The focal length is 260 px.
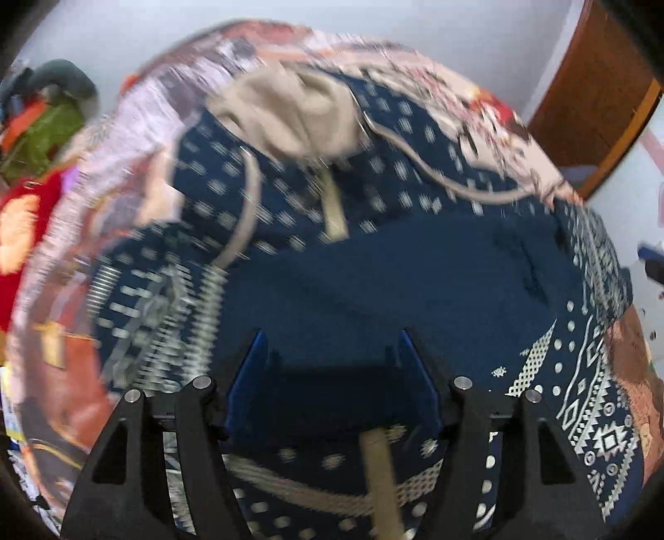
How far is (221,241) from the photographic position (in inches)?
7.36

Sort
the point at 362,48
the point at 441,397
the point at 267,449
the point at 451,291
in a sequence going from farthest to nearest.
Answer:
1. the point at 362,48
2. the point at 451,291
3. the point at 267,449
4. the point at 441,397

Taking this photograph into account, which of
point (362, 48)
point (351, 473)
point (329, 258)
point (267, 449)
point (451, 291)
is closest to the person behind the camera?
point (351, 473)

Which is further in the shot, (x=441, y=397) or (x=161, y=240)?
(x=161, y=240)

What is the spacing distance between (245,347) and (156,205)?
198 millimetres

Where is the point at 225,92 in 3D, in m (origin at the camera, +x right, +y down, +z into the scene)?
(-0.120, -0.195, 0.215)

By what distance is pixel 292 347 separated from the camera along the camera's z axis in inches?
6.38

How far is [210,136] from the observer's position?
19.6 centimetres

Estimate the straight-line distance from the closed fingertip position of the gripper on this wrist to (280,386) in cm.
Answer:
5.7

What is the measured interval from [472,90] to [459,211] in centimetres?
35.3

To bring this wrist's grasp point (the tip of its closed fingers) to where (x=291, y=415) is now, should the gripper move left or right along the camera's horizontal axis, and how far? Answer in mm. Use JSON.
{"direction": "left", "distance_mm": 26}

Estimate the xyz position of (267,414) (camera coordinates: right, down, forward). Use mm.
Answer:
(-43, 94, 141)

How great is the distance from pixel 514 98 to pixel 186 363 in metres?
2.365

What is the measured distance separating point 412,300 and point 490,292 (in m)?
0.063

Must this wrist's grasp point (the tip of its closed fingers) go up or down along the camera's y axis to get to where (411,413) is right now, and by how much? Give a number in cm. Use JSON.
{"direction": "down", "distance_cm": 5.0}

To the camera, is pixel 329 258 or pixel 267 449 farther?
pixel 329 258

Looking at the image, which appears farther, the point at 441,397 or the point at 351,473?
the point at 351,473

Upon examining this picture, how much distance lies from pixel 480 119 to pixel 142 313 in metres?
0.479

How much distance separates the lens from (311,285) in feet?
0.600

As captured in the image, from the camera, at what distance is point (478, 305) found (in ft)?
0.523

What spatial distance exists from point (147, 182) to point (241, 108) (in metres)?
0.124

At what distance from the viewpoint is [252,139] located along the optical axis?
0.199 m

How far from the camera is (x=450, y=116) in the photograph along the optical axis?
233 millimetres

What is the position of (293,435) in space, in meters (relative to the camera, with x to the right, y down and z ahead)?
(-0.025, 0.104, 0.132)

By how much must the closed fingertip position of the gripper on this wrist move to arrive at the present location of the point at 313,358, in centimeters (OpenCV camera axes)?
(-1.3, 2.3, 2.6)

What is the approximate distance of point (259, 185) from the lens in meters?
0.193

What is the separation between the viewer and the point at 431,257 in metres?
0.177
